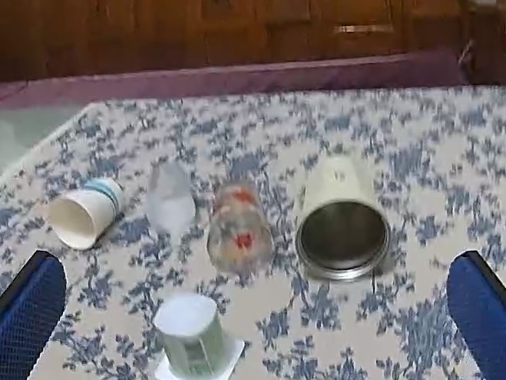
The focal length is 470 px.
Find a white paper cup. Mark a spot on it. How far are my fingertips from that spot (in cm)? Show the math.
Where the fingertips would meet: pixel (259, 256), depth: about 12.9 cm
White paper cup: pixel (81, 216), depth: about 52.0 cm
Forward = object depth - fingertip depth = 52.0 - 12.9 = 39.1 cm
Right of the fingertips: about -20.5 cm
Down from the fingertips: about 6.9 cm
Total distance = sqrt(forward^2 + right^2 + down^2) = sqrt(39.1^2 + (-20.5)^2 + 6.9^2) = 44.7 cm
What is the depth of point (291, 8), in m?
1.542
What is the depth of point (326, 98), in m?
0.891
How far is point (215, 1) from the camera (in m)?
1.604
